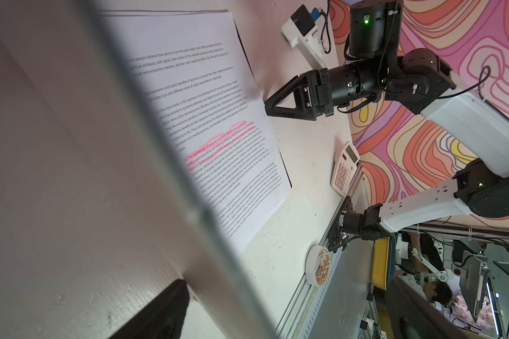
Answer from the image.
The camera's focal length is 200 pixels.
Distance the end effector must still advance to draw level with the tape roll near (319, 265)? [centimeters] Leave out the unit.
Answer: 28.9
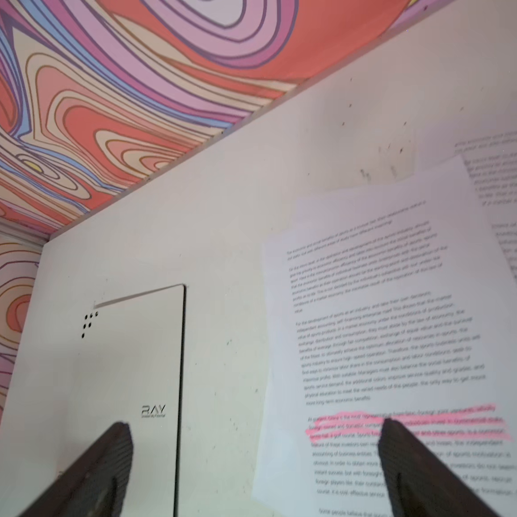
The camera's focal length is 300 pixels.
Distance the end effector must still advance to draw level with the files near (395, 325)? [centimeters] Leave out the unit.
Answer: 14.6
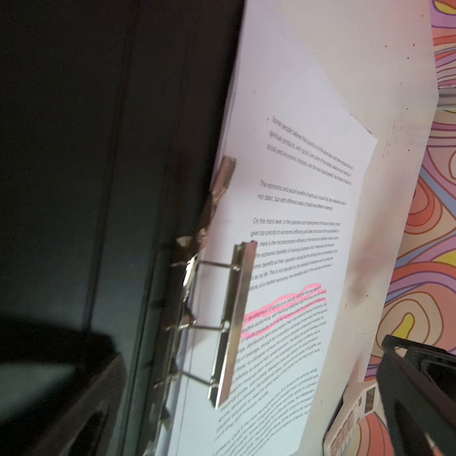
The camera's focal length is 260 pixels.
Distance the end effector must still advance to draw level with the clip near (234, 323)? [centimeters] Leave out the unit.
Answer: 1.8
